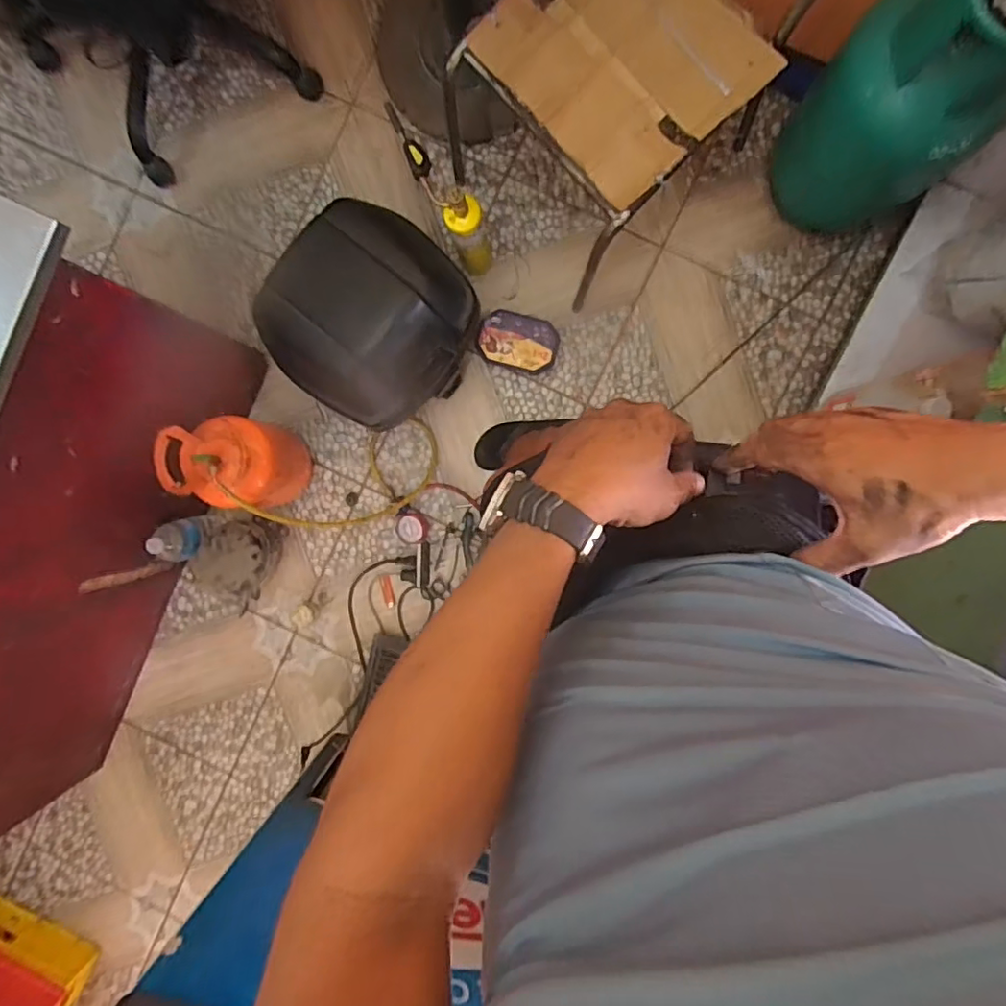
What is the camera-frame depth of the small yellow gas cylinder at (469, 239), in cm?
124.2
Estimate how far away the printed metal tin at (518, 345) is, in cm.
136.2
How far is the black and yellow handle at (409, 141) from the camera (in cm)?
110.3
